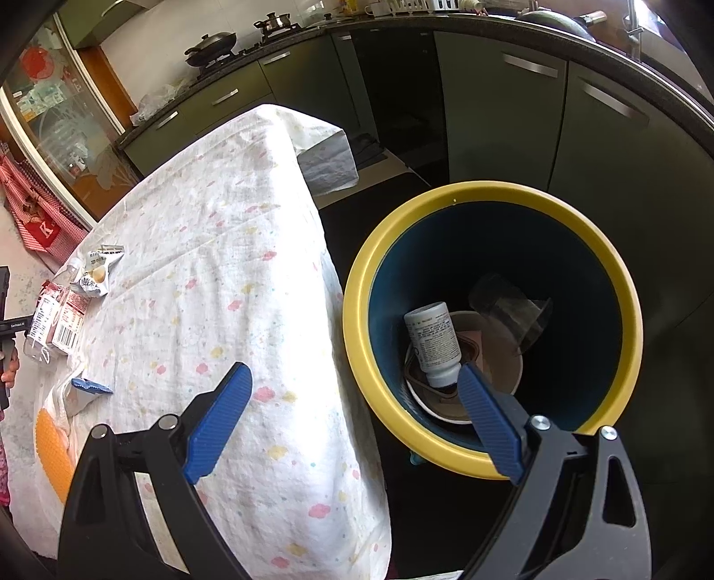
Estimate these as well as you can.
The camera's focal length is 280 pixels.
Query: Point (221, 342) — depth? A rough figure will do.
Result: 144 mm
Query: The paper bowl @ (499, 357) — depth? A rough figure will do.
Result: 278 mm
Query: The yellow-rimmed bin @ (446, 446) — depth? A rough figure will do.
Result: 128 mm
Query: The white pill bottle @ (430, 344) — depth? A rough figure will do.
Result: 258 mm
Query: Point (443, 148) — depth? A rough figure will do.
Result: 804 mm
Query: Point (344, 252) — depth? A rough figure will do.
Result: 1083 mm
